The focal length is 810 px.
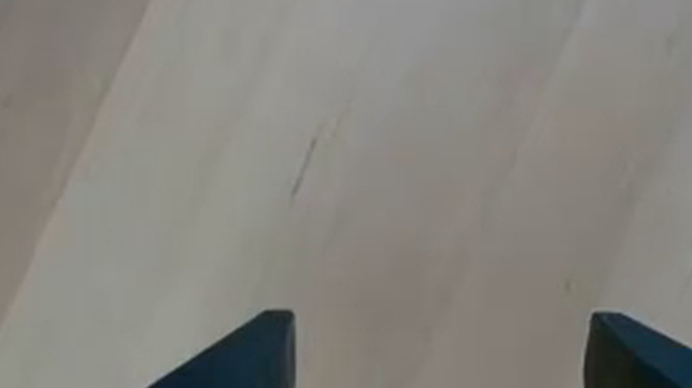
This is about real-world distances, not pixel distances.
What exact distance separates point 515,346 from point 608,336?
7.44 inches

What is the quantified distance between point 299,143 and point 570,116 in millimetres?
96

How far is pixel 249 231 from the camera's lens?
0.938ft

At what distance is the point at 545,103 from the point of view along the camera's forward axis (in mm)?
286

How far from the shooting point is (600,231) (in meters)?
0.28

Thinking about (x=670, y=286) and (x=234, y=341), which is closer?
(x=234, y=341)

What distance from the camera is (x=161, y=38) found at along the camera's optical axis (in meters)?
0.29

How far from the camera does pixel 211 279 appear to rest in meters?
0.28

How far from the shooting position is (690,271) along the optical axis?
0.28 meters

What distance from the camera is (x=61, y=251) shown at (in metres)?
0.29

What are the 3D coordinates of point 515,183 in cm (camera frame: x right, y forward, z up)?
(6.0, 28.5, 0.4)

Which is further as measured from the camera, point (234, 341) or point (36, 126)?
point (36, 126)

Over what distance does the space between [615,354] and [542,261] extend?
19.4 cm

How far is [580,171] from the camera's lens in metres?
0.28

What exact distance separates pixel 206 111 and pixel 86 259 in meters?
0.07

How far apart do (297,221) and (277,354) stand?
0.20 m

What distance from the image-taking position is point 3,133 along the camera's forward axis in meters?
0.29

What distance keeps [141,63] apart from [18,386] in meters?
0.12

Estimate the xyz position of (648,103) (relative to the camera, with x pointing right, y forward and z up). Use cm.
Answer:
(10.7, 28.5, 3.2)

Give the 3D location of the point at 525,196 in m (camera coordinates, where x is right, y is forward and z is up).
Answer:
(0.063, 0.285, -0.001)
